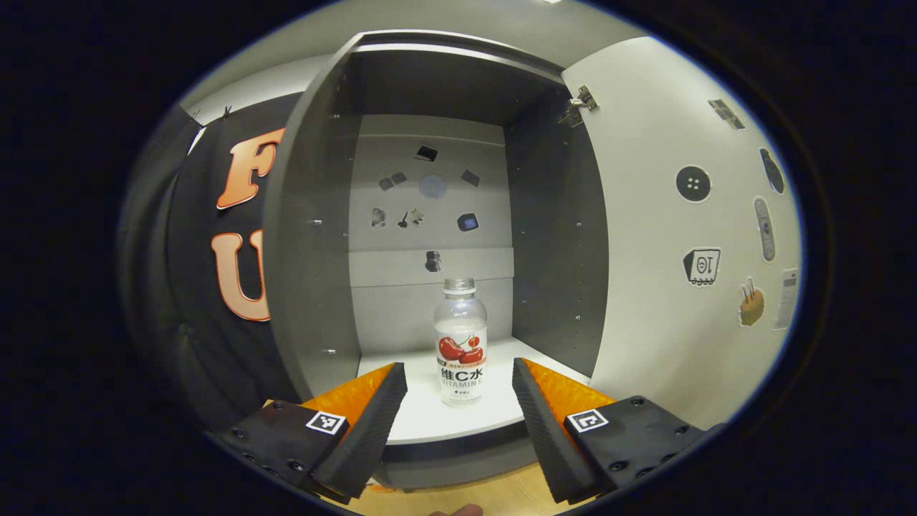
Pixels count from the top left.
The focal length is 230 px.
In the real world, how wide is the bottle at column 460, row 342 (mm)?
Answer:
58 mm
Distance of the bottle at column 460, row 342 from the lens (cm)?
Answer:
23.9 cm
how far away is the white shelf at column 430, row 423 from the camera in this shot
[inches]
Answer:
8.7 in
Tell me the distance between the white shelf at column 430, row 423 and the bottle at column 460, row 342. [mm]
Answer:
137 mm
